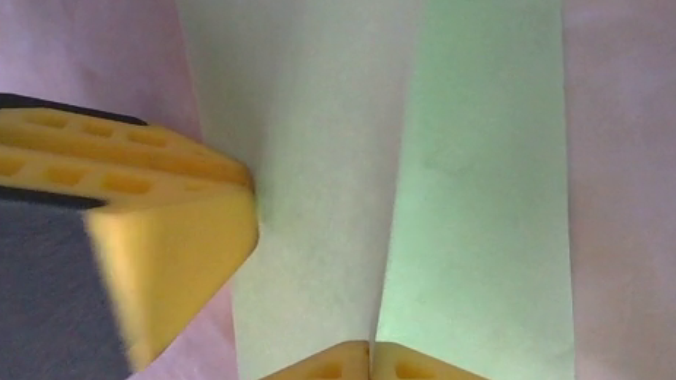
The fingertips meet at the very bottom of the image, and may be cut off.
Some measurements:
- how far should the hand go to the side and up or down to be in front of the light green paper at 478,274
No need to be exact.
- right by 0.02 m / up by 0.01 m
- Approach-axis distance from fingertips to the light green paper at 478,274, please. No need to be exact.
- 0.02 m
